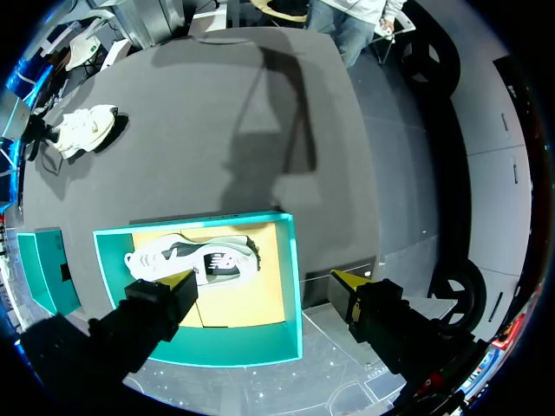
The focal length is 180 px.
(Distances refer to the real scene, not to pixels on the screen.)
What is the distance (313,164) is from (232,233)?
242 millimetres

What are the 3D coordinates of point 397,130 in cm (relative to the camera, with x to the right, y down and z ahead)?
(117.5, -71.8, 130.1)

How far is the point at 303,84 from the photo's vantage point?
1.347 ft

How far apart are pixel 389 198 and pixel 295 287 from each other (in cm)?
139.5

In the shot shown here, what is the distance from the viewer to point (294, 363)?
1.343 feet

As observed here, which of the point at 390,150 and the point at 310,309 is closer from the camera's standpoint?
the point at 310,309

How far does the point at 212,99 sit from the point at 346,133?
355 millimetres

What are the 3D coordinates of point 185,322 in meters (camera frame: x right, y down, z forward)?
(-0.225, 0.301, 0.371)

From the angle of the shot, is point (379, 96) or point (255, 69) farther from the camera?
point (379, 96)

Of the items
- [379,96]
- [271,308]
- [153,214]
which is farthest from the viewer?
[379,96]

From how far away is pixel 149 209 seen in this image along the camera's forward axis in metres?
0.37

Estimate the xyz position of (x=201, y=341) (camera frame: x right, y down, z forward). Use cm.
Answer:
(-16.4, 31.5, 32.5)

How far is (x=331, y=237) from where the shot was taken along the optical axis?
42.2cm

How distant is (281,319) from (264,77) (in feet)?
2.06

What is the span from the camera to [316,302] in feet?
1.37

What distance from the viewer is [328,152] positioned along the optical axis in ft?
1.38

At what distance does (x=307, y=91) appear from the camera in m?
0.41

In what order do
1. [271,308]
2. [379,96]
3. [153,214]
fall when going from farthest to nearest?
[379,96], [271,308], [153,214]

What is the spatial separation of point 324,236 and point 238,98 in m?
0.40

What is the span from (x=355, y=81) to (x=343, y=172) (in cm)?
145.0

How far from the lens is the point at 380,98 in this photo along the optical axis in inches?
50.33

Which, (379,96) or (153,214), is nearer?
(153,214)

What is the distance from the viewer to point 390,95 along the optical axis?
1298 millimetres
